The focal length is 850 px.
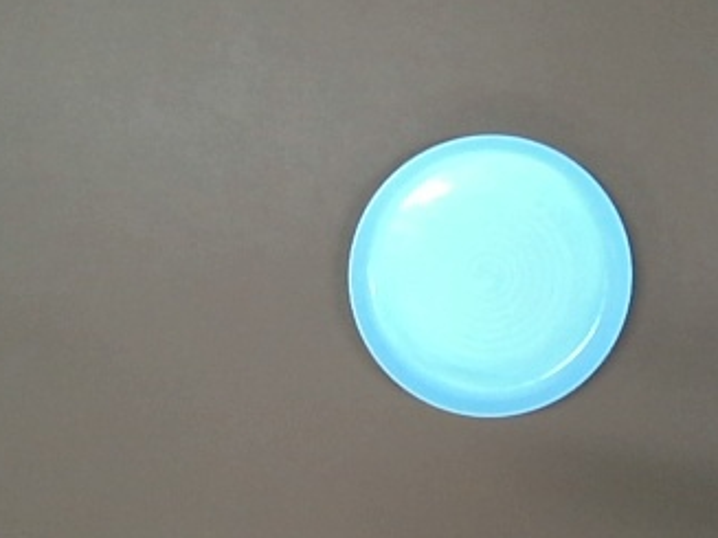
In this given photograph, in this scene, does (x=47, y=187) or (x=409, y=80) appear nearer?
(x=409, y=80)

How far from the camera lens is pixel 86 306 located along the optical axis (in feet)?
2.066

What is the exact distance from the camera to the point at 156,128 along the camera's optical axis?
61.3 centimetres

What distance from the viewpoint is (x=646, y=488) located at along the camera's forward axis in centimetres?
56.4

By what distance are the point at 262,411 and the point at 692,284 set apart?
1.015 feet

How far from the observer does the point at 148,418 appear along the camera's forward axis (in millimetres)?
626

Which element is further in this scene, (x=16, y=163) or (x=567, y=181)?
(x=16, y=163)

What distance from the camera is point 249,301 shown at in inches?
23.91

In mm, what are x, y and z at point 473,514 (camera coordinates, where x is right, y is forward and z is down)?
(81, 586, 174)

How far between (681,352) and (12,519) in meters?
0.511

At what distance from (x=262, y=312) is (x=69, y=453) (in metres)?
0.187

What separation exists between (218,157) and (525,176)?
0.212 meters

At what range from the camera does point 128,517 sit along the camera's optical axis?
634mm

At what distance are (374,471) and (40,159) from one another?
1.076 feet

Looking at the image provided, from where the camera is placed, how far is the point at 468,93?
573mm

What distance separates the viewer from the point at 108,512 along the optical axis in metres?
0.636

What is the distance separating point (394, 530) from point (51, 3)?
1.457 ft

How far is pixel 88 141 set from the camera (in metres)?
0.622

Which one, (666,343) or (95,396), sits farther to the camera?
(95,396)

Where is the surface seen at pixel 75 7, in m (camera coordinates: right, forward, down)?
(-0.197, 0.619, -0.181)

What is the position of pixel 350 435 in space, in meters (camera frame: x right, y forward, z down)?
(-0.006, 0.599, 0.119)
